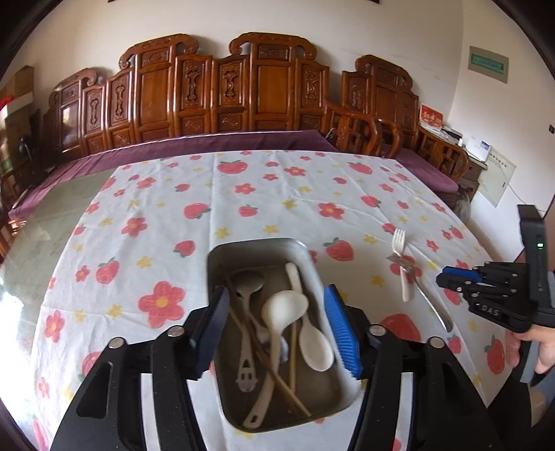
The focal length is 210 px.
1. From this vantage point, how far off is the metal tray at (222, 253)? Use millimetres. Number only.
258
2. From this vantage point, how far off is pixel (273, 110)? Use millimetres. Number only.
1095
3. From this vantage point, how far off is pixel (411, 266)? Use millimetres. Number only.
302
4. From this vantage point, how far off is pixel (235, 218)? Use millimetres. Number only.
375
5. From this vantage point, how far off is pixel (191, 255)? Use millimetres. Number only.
304
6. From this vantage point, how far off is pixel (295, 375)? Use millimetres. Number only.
194
